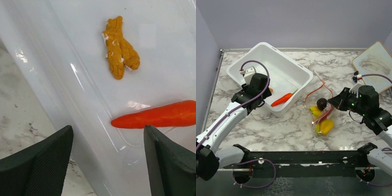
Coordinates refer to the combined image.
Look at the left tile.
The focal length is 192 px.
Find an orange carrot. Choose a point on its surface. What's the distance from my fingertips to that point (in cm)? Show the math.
Where the fingertips would meet: pixel (107, 129), depth ≈ 14.9 cm
Orange carrot: pixel (167, 115), depth ≈ 28.9 cm
Forward = object depth − fingertip depth = 28.9 − 14.9 = 14.0 cm
Right of the fingertips ≈ 8.2 cm
Down from the fingertips ≈ -0.4 cm
Straight-line distance = √(forward² + right² + down²) = √(14.0² + 8.2² + (-0.4)²) = 16.2 cm
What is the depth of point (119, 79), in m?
0.299
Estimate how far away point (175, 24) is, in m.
0.322
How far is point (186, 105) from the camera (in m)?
0.295
